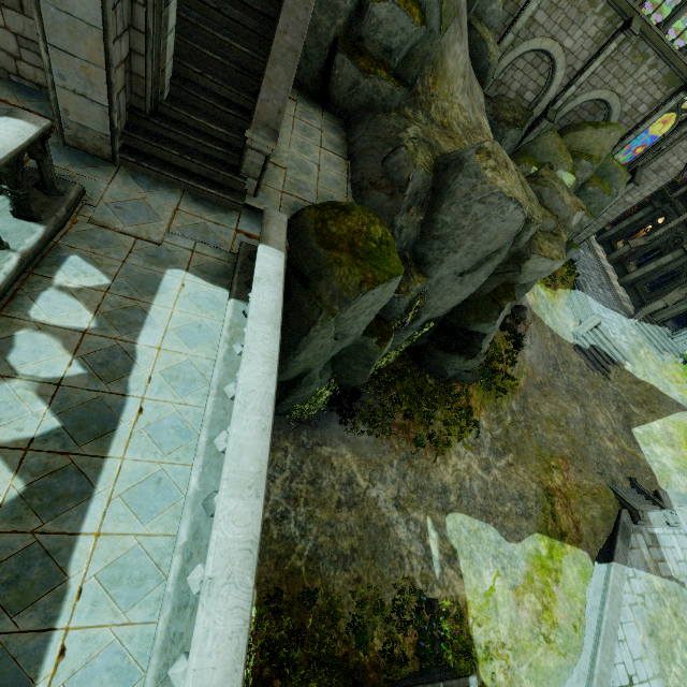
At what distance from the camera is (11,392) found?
3656 millimetres

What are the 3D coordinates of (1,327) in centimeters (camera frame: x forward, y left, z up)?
(392, 390, 18)

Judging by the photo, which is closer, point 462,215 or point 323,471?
point 462,215

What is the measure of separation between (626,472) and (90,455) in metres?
24.5

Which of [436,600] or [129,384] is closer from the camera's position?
[129,384]

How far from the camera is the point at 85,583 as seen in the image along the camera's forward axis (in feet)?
10.6

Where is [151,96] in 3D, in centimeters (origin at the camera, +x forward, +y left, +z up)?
(593, 331, 427)

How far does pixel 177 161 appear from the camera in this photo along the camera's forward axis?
21.0 ft

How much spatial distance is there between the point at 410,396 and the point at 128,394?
11.9 meters

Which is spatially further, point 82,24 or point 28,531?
point 82,24

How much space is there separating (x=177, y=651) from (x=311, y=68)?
12395mm

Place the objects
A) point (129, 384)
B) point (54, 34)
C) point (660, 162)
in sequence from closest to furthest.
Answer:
point (129, 384) < point (54, 34) < point (660, 162)

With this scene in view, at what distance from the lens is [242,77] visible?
21.6ft

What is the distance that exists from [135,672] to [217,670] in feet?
5.18

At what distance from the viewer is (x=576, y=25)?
55.3ft

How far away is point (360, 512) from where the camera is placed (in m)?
11.4

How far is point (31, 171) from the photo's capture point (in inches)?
198

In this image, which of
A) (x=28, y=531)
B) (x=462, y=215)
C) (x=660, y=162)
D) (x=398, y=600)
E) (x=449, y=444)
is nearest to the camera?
(x=28, y=531)

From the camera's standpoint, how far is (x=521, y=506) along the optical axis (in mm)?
14758

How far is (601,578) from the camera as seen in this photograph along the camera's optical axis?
13.9 metres

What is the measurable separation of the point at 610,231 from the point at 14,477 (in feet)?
133

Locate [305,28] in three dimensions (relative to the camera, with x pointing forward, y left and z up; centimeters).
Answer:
(604, 67, 554)

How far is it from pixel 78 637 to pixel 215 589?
178 centimetres
